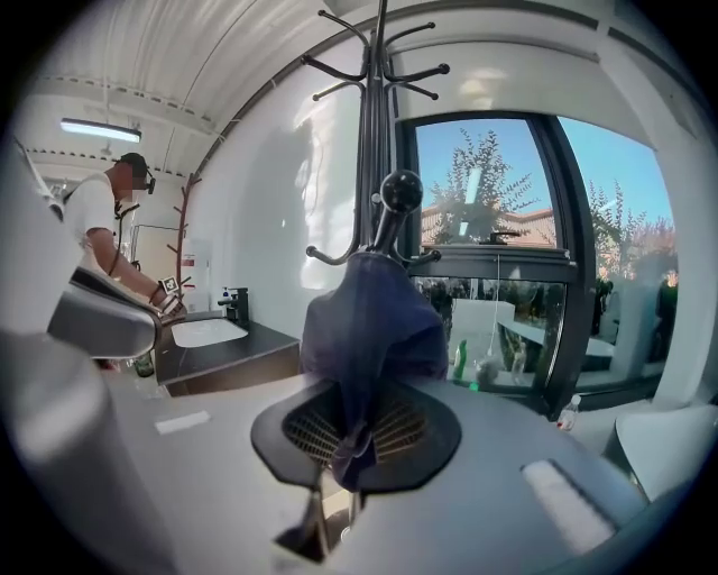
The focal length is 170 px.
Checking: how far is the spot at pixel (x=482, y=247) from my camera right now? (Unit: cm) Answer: 55.1 cm
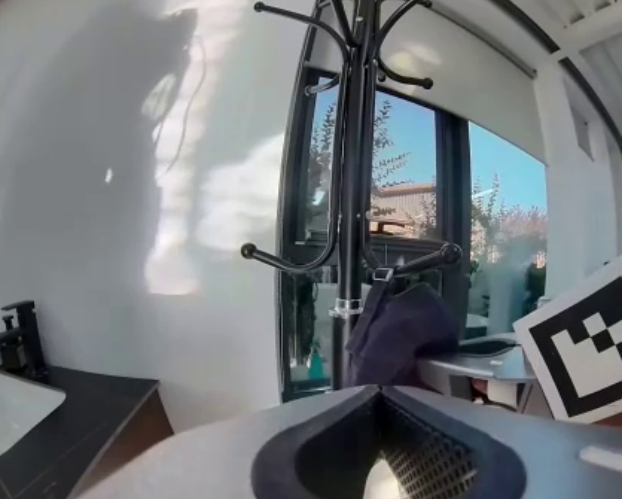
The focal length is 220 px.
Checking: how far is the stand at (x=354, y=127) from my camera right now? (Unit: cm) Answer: 28.3 cm
